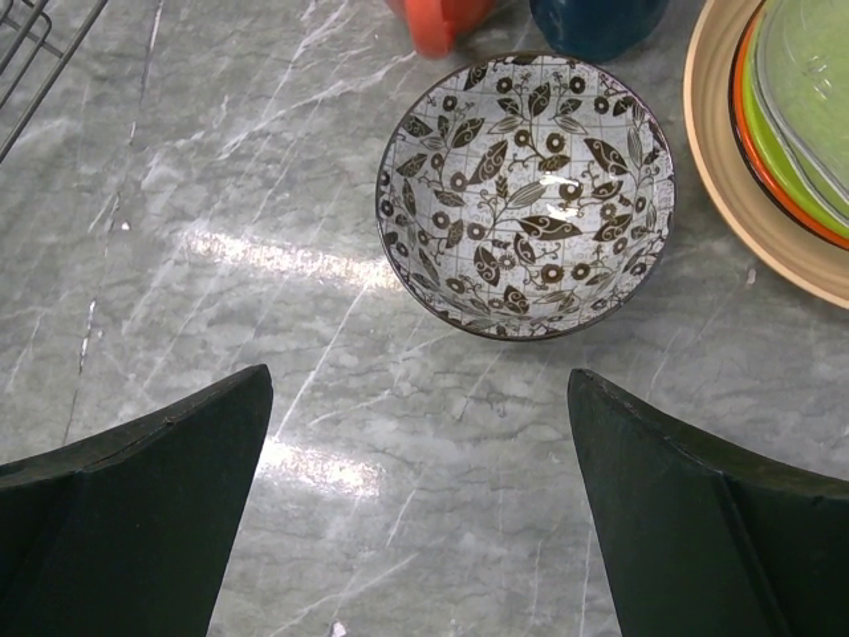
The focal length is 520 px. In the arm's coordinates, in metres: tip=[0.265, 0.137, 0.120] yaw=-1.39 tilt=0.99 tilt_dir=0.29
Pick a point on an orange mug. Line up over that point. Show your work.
Orange mug: pixel (431, 33)
Going straight down, the gripper lands at: (462, 376)
Error right in the picture ≈ -0.002 m
Error up in the picture ≈ 0.132 m
Picture right, in the arm's axes = (cos(yaw), sin(yaw)) = (cos(-1.39), sin(-1.39)) = (0.180, -0.984)
Picture up, in the arm's axes = (-sin(yaw), cos(yaw)) = (0.984, 0.180)
Move = error right × picture right + error up × picture up = -0.002 × (0.180, -0.984) + 0.132 × (0.984, 0.180) = (0.130, 0.026) m
Target = tip + move = (0.265, 0.137) + (0.130, 0.026) = (0.395, 0.163) m
Distance to move = √(0.130² + 0.026²) = 0.133 m
Already lined up (within 0.02 m)? 0.133 ≥ 0.02, so no
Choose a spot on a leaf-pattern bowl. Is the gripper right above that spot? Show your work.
Leaf-pattern bowl: pixel (525, 179)
Going straight down, the gripper lands at: (462, 376)
Error right in the picture ≈ 0.033 m
Error up in the picture ≈ 0.095 m
Picture right, in the arm's axes = (cos(yaw), sin(yaw)) = (cos(-1.39), sin(-1.39)) = (0.180, -0.984)
Picture up, in the arm's axes = (-sin(yaw), cos(yaw)) = (0.984, 0.180)
Move = error right × picture right + error up × picture up = 0.033 × (0.180, -0.984) + 0.095 × (0.984, 0.180) = (0.099, -0.015) m
Target = tip + move = (0.265, 0.137) + (0.099, -0.015) = (0.364, 0.122) m
Distance to move = √(0.099² + (-0.015)²) = 0.100 m
Lined up (within 0.02 m)? 0.100 ≥ 0.02, so no
